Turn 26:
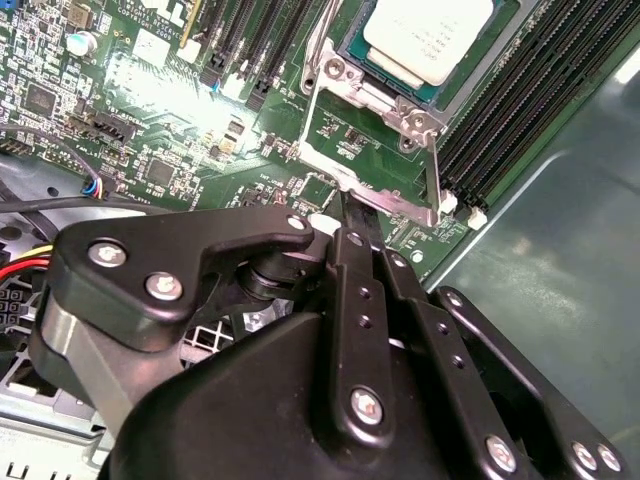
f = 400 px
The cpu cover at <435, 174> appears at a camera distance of 7.6 inches.
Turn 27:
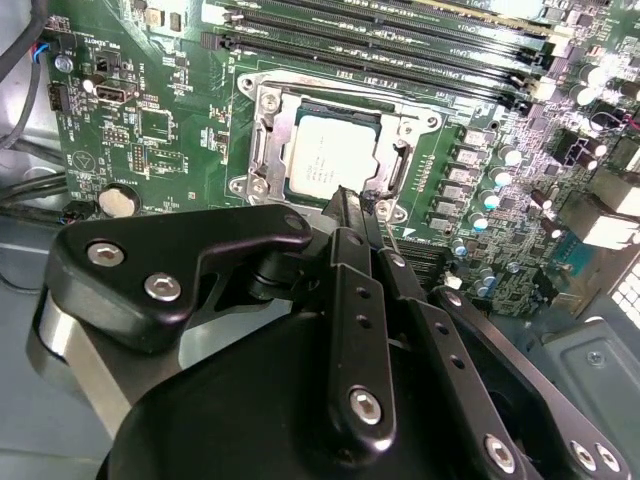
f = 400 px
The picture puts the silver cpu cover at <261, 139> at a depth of 7.9 inches.
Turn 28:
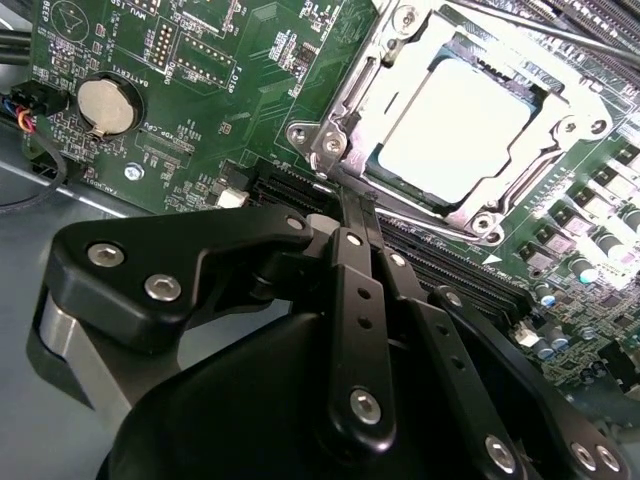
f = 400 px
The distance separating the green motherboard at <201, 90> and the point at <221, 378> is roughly 4.4 inches.
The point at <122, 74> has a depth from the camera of 5.5 inches.
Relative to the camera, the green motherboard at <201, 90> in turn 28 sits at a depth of 5.6 inches.
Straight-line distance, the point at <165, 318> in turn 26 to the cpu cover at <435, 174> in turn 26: 6.2 inches.
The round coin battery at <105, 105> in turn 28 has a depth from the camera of 5.5 inches.
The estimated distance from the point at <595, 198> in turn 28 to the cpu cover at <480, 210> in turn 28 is 1.7 inches.
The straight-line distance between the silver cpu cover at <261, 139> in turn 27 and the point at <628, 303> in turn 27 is 8.1 inches.
